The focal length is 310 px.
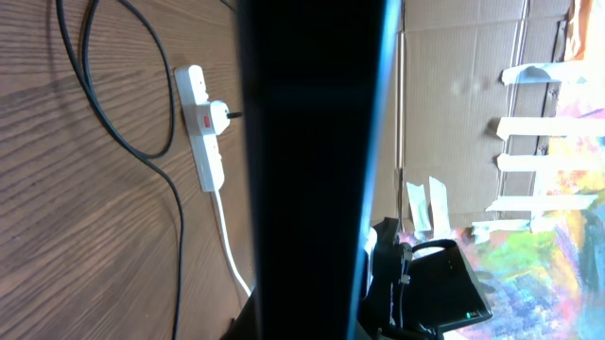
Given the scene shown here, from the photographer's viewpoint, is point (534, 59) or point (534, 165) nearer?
point (534, 59)

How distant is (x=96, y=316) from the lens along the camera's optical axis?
272 millimetres

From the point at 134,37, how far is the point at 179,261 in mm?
295

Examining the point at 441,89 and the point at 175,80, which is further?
the point at 441,89

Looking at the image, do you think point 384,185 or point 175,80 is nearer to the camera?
point 175,80

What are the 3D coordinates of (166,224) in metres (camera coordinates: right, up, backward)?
(-0.180, -0.071, -0.405)

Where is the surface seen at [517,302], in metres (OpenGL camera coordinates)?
(0.775, -0.479, -1.100)

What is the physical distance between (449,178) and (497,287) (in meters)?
0.475

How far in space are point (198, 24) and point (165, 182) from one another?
1.086ft

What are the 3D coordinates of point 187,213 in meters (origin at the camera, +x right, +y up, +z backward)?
(-0.176, -0.066, -0.466)

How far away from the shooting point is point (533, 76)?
83.8cm

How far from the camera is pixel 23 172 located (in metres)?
0.216

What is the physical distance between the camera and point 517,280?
1070 mm

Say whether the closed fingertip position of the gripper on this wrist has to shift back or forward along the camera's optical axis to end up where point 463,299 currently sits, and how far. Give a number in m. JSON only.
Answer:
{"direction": "forward", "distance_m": 0.140}

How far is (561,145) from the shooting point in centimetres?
90.7

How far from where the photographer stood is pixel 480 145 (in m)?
0.915

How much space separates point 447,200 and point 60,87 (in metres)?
0.998

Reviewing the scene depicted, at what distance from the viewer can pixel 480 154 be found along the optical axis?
92.4 centimetres

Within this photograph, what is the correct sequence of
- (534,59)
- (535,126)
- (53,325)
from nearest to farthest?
(53,325) → (534,59) → (535,126)

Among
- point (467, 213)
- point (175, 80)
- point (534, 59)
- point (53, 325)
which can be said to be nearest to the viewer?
point (53, 325)

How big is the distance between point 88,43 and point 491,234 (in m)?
1.153

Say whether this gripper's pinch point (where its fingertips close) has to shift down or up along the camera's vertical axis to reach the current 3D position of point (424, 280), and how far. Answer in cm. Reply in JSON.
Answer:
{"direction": "down", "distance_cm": 5.5}

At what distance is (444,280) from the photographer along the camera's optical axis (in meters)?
0.242

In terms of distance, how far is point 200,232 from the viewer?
1.666 ft

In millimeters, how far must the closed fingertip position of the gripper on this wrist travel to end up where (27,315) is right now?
233

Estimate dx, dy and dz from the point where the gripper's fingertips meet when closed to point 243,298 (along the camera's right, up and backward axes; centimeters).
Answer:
(-13.8, -26.5, -61.7)

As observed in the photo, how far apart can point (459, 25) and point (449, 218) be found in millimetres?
581
